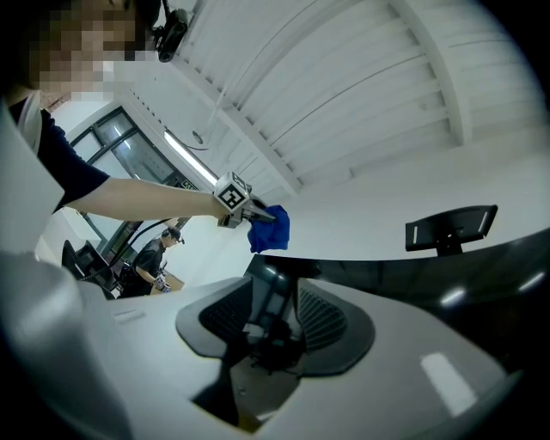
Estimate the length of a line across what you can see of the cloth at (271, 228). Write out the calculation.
Actual size: about 13.5 cm
Endpoints: (249, 231), (289, 226)
Apparent size = sqrt((289 - 249)^2 + (231 - 226)^2) = 40 px
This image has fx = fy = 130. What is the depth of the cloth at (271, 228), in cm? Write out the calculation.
Distance = focal length * actual size / apparent size = 130 * 13.5 / 40 = 43.9 cm
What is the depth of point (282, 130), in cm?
122.4
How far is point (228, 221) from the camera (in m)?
0.374
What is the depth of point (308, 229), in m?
1.157
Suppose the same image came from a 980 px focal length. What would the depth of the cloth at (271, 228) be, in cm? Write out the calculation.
Distance = focal length * actual size / apparent size = 980 * 13.5 / 40 = 330.8 cm
